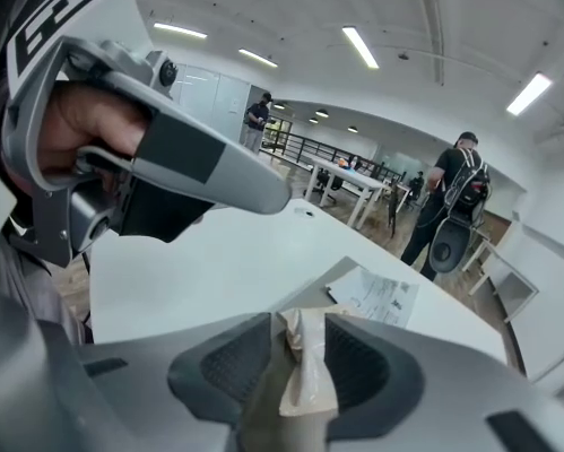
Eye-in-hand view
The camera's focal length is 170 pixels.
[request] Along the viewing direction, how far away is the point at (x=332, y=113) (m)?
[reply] 4.72 metres.
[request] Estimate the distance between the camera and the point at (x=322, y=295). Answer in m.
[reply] 0.17 metres.
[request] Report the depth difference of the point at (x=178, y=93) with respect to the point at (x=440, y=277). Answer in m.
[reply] 1.79 metres.
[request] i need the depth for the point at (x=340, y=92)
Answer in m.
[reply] 3.71 metres.
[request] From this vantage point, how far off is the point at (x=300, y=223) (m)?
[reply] 0.45 metres.
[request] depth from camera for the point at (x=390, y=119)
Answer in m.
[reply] 3.17 metres.
